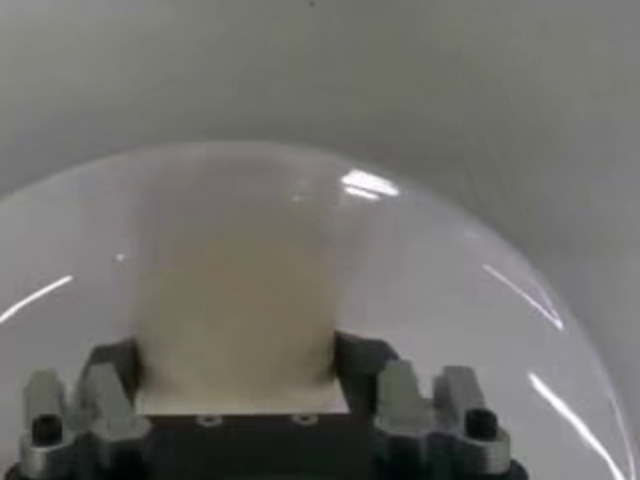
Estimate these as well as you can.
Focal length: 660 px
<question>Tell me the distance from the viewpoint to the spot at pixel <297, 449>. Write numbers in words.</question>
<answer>Sixteen centimetres.</answer>
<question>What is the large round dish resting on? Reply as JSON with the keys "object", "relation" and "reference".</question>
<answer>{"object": "round dish", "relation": "on", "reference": "grey surface"}</answer>
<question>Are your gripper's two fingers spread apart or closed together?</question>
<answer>Your gripper's fingers are spread apart.</answer>
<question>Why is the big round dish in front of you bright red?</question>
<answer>It's not red; it's whitish.</answer>
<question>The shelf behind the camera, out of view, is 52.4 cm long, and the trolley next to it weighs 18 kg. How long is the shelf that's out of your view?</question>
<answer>The shelf is 52.4 cm long.</answer>
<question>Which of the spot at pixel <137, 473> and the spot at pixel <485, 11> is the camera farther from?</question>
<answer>The spot at pixel <485, 11>.</answer>
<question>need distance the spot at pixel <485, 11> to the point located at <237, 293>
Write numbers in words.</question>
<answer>Fifteen centimetres.</answer>
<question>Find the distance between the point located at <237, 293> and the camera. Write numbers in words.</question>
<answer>Twenty-three centimetres.</answer>
